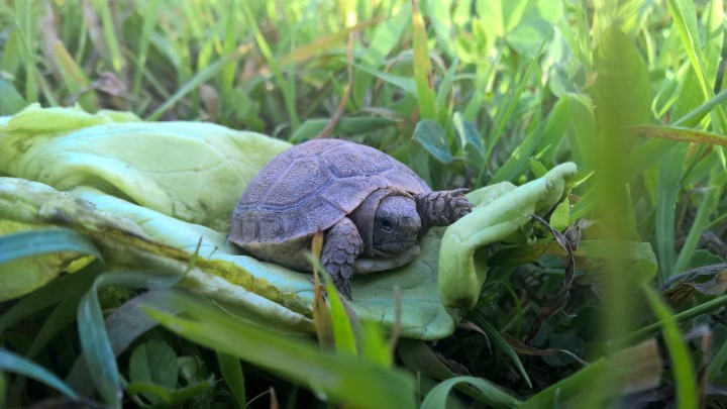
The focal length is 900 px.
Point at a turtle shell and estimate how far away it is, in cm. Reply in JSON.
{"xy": [312, 192], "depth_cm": 18.4}
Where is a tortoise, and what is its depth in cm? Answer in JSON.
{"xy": [340, 210], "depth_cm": 18.3}
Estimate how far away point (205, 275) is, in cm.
14.5
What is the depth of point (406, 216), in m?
0.180
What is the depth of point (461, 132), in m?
0.194
